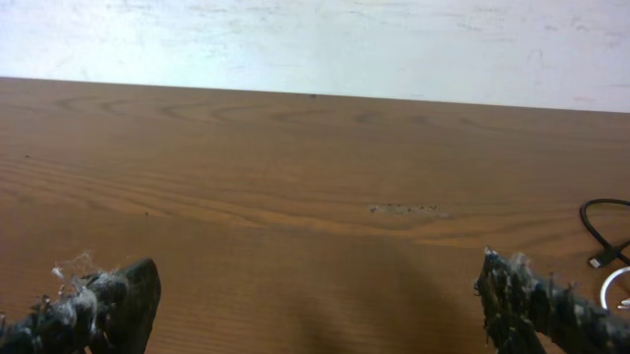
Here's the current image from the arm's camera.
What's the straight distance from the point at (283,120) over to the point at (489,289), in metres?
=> 0.441 metres
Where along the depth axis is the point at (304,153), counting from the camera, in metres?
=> 0.427 metres
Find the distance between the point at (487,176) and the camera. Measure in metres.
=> 0.388 metres
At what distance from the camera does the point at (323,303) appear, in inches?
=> 9.9 inches
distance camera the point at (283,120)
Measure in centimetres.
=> 50.4 centimetres
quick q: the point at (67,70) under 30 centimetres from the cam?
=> Nope
